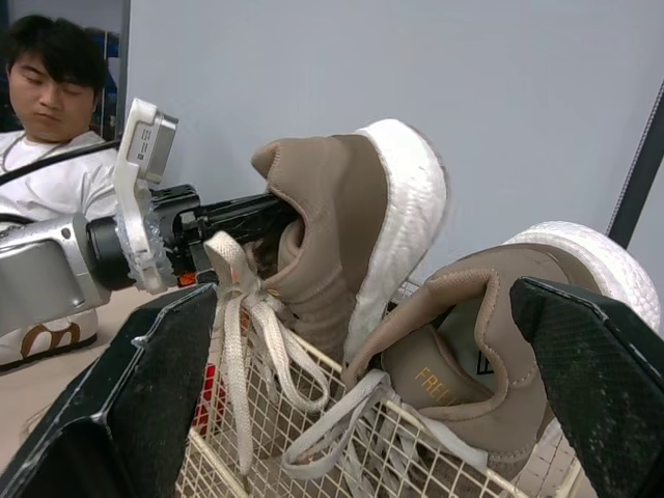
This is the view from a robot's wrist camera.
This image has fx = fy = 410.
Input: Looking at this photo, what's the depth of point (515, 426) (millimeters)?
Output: 166 mm
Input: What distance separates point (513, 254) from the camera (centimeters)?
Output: 17.2 cm
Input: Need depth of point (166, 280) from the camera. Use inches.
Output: 9.5 in
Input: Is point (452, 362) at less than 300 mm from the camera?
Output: Yes
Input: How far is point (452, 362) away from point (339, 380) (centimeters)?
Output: 6.3 cm
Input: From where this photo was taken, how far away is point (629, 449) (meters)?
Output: 0.064 m
